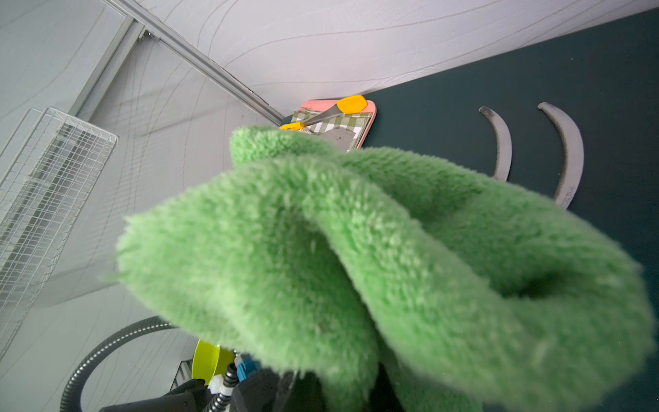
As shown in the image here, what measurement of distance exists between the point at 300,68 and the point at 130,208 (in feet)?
1.67

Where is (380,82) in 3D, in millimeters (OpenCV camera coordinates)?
(102, -245, 509)

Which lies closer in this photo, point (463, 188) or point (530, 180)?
point (463, 188)

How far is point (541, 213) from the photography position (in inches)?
2.63

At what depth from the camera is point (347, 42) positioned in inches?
17.42

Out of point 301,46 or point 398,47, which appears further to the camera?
point 301,46

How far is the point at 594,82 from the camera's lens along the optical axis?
26.5cm

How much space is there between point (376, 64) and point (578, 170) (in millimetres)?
366

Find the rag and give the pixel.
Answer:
(356, 249)

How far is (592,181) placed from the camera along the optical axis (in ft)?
0.78

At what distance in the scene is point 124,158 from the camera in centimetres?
53.5

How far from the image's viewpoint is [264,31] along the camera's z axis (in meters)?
0.47

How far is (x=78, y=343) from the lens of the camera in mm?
502

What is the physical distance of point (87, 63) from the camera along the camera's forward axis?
473 millimetres

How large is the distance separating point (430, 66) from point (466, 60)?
5.8cm

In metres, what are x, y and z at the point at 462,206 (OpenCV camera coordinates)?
(0.041, 0.001, 0.074)

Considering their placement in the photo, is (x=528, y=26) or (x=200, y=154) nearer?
(x=528, y=26)

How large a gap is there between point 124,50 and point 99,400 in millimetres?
748
